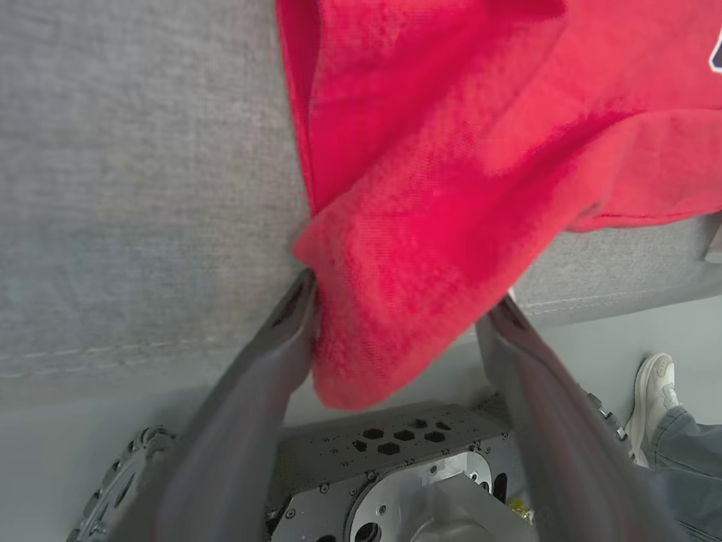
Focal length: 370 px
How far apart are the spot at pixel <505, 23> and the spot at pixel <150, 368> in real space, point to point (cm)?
Looks like 12.6 centimetres.
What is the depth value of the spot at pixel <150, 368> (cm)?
It's about 9.7 centimetres away.
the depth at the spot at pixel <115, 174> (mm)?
71 millimetres, roughly.
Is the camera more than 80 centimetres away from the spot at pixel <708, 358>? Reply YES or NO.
YES
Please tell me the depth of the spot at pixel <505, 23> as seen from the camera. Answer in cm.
Depth: 8.7 centimetres.
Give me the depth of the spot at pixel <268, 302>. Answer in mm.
Estimated at 100 millimetres.
